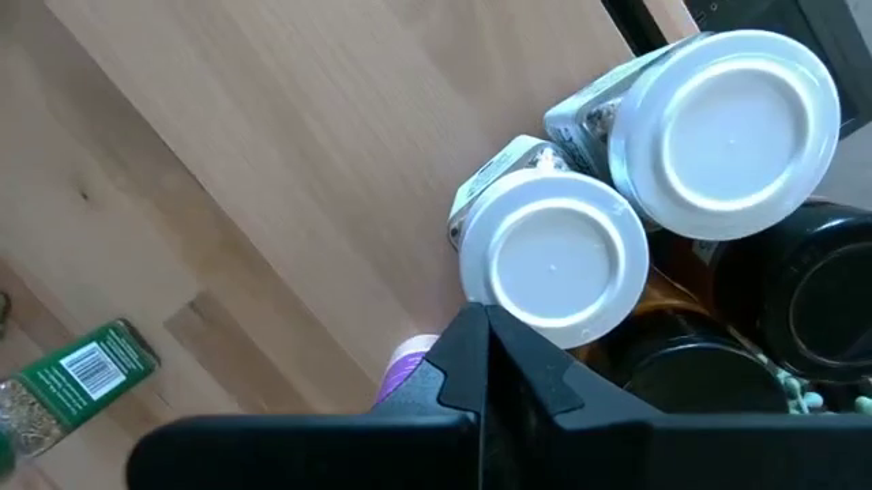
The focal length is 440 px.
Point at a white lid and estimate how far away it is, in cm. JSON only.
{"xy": [725, 135], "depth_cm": 9.3}
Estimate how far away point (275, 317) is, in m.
0.284
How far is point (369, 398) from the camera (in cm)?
29.5
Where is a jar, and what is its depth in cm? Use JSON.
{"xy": [59, 392], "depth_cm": 23.2}
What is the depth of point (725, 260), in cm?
12.1
